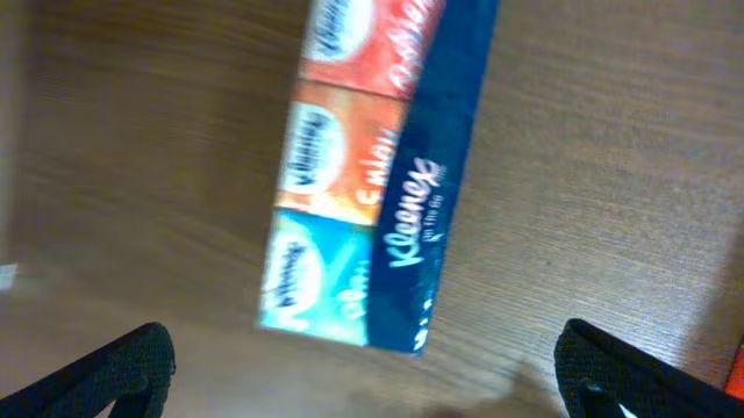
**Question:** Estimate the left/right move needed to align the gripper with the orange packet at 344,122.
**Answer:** left by 10 mm

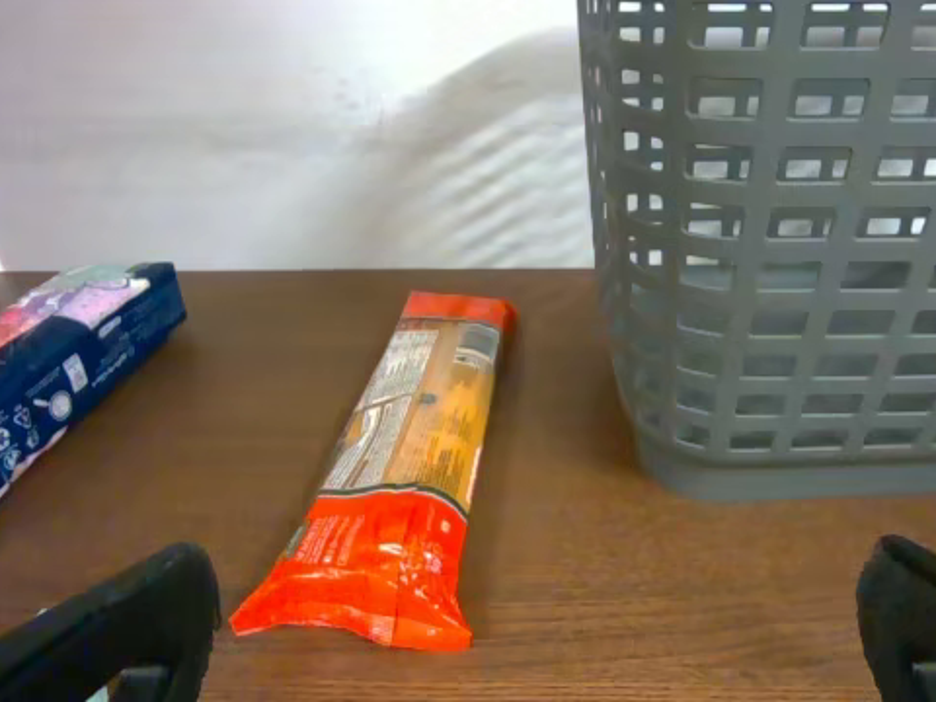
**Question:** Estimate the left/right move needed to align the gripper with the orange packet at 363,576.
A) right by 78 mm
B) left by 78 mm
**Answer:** B)

